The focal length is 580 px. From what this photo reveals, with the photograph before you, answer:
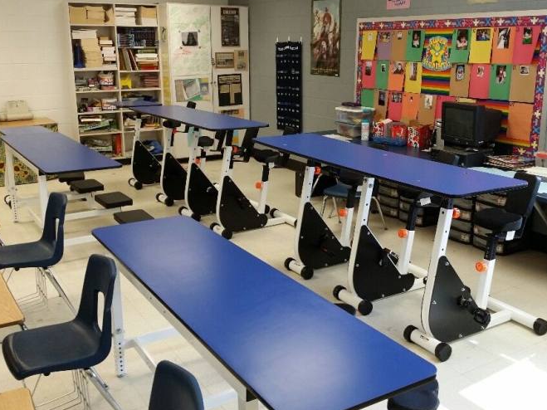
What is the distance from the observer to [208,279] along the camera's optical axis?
2492mm

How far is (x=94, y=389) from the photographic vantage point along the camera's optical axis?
10.4ft

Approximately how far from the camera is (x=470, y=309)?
3690 mm

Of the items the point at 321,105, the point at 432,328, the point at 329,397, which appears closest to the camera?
the point at 329,397

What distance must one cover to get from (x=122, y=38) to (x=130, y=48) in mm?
185

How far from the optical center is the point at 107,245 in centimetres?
293

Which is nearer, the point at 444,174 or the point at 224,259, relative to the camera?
the point at 224,259

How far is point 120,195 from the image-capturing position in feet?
19.1

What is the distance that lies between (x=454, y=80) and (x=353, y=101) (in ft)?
5.19

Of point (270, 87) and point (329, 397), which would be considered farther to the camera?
point (270, 87)

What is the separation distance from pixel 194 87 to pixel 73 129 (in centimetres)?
190

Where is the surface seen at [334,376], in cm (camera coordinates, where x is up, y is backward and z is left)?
(-52, -178, -18)

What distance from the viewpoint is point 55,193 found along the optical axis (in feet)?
12.3

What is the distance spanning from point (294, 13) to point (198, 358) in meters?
5.85

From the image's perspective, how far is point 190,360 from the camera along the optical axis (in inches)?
136

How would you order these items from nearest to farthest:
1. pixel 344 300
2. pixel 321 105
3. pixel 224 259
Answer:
pixel 224 259 < pixel 344 300 < pixel 321 105

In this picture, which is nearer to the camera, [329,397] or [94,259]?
[329,397]

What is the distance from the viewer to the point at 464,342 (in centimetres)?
369

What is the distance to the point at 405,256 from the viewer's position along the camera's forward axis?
13.6 feet

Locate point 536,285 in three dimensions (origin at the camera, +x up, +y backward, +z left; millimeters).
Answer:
(-619, -4545, -2035)

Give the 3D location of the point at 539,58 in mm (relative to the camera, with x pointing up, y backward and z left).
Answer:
(1262, -5029, -2294)

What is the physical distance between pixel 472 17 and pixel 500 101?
861mm

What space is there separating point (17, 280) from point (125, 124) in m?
4.35
